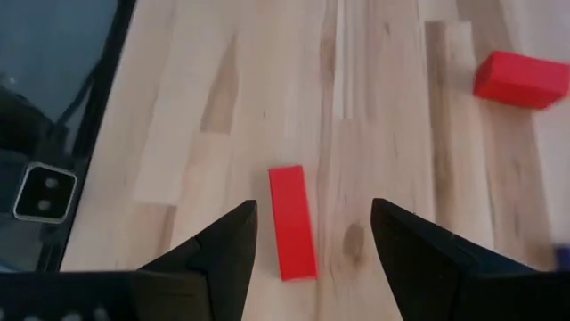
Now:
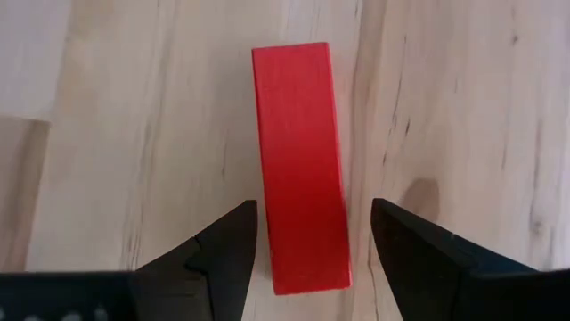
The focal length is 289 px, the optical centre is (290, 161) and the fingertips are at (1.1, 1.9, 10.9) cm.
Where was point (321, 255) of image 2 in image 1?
[301, 259]
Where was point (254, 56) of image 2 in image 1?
[269, 172]
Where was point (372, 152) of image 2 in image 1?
[328, 210]
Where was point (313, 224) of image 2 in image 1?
[297, 244]
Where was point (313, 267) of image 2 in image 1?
[298, 265]
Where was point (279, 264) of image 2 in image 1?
[282, 263]
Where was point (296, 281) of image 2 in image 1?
[291, 273]
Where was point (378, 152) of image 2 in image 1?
[331, 210]
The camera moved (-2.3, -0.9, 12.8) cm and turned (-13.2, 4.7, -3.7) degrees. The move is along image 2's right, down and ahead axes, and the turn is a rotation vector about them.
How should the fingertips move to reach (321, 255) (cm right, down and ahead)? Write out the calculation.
In image 1: (301, 259)
Lens distortion: small
With the camera's turn undone = (301, 259) rotated by (13.2, -4.7, 3.7) degrees = (273, 189)
Disparity in y = 189 - 255 = -66 px
Pixels from centre = 189 - 161 = 28 px
Depth = (focal length × move down - pixels from centre × move ahead) / disparity = (289 × (-0.9) - 28 × 12.8) / (-66) = (-260.1 - 358.4) / (-66) = -618.5 / (-66) = 9.4 cm
Right of the camera = (x - centre x) × depth / focal length = (321 - 290) × 9.4 / 289 = 1.0 cm
Down from the camera = (y - centre y) × depth / focal length = (255 - 161) × 9.4 / 289 = 3.1 cm
From the fingertips = (right, down, depth) - fingertips = (1.0, 3.1, 9.4) - (1.1, 1.9, 10.9) = (-0.1, 1.2, -1.5) cm
Between the fingers? yes
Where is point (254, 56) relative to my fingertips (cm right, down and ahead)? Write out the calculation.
In image 1: (269, 172)
Lens distortion: small
With the camera's turn undone = (269, 172) rotated by (13.2, -4.7, 3.7) degrees = (246, 102)
Disparity in y = 102 - 56 = 46 px
Pixels from centre = 102 - 161 = -59 px
Depth = (focal length × move down - pixels from centre × move ahead) / disparity = (289 × (-0.9) - (-59) × 12.8) / 46 = (-260.1 - (-755.2)) / 46 = 495.1 / 46 = 10.8 cm
Right of the camera = (x - centre x) × depth / focal length = (254 - 290) × 10.8 / 289 = -1.3 cm
Down from the camera = (y - centre y) × depth / focal length = (56 - 161) × 10.8 / 289 = -3.9 cm
From the fingertips = (right, down, depth) - fingertips = (-1.3, -3.9, 10.8) - (1.1, 1.9, 10.9) = (-2.4, -5.8, -0.1) cm
Between the fingers? no
